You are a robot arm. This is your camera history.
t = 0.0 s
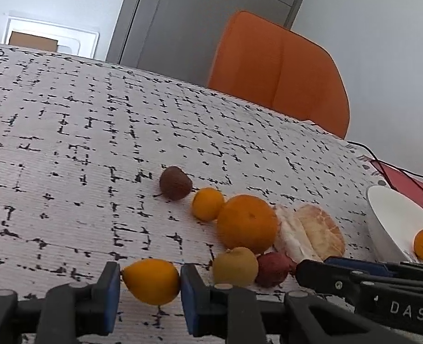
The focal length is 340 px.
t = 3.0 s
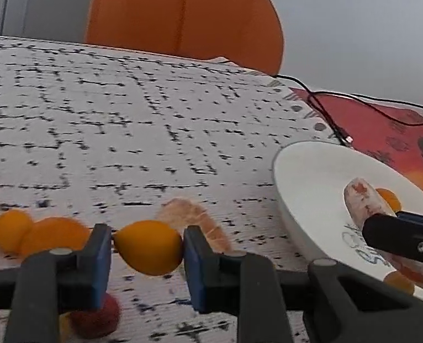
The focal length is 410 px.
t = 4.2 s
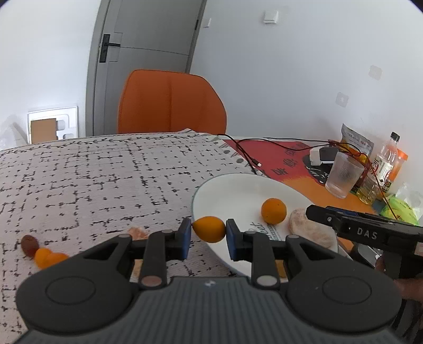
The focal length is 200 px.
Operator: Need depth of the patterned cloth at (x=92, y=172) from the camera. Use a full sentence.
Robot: The patterned cloth at (x=92, y=172) lies at roughly 28.8 cm from the camera.
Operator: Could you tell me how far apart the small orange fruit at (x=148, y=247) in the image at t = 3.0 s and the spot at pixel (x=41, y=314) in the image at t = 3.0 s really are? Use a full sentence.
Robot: The estimated distance from the spot at pixel (x=41, y=314) in the image at t = 3.0 s to the small orange fruit at (x=148, y=247) in the image at t = 3.0 s is 7.3 cm.
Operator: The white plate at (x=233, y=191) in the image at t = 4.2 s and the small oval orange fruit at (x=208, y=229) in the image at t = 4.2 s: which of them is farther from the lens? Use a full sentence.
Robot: When the white plate at (x=233, y=191) in the image at t = 4.2 s and the small oval orange fruit at (x=208, y=229) in the image at t = 4.2 s are compared by camera distance, the farther is the white plate.
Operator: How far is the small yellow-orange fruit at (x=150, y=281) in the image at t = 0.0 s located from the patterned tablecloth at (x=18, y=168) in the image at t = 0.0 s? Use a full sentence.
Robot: distance from the small yellow-orange fruit at (x=150, y=281) in the image at t = 0.0 s to the patterned tablecloth at (x=18, y=168) in the image at t = 0.0 s is roughly 13.5 cm
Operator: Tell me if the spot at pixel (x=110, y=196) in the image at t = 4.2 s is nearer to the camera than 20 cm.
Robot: no
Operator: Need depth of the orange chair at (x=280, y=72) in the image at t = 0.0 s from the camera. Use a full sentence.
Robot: The distance between the lens and the orange chair at (x=280, y=72) in the image at t = 0.0 s is 88.7 cm.
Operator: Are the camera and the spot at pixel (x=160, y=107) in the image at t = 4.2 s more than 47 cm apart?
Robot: yes
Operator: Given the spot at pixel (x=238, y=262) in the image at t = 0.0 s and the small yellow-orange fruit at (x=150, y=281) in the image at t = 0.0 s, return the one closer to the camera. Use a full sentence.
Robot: Measured from the camera, the closer of the spot at pixel (x=238, y=262) in the image at t = 0.0 s and the small yellow-orange fruit at (x=150, y=281) in the image at t = 0.0 s is the small yellow-orange fruit at (x=150, y=281) in the image at t = 0.0 s.
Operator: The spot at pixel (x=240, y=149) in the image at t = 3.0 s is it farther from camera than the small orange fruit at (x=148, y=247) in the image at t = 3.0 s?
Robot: yes
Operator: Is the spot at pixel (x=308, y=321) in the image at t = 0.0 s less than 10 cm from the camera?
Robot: yes
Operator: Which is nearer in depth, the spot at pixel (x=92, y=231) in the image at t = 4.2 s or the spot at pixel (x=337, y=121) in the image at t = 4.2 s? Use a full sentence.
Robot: Measured from the camera, the closer of the spot at pixel (x=92, y=231) in the image at t = 4.2 s and the spot at pixel (x=337, y=121) in the image at t = 4.2 s is the spot at pixel (x=92, y=231) in the image at t = 4.2 s.
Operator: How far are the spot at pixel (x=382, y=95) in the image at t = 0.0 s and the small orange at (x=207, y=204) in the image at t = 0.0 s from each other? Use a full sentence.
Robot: In the real scene, the spot at pixel (x=382, y=95) in the image at t = 0.0 s and the small orange at (x=207, y=204) in the image at t = 0.0 s are separated by 116.8 cm, point to point.
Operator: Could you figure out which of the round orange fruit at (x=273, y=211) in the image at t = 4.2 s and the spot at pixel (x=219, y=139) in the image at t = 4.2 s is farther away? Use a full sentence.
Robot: Looking at the round orange fruit at (x=273, y=211) in the image at t = 4.2 s and the spot at pixel (x=219, y=139) in the image at t = 4.2 s, the one further back is the spot at pixel (x=219, y=139) in the image at t = 4.2 s.
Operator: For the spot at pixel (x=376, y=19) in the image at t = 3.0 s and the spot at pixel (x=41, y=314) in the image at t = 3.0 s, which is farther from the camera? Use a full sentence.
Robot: Between the spot at pixel (x=376, y=19) in the image at t = 3.0 s and the spot at pixel (x=41, y=314) in the image at t = 3.0 s, the more distant from the lens is the spot at pixel (x=376, y=19) in the image at t = 3.0 s.
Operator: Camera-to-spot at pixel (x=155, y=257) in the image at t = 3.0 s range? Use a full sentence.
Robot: The distance from the camera to the spot at pixel (x=155, y=257) in the image at t = 3.0 s is 14.3 cm.
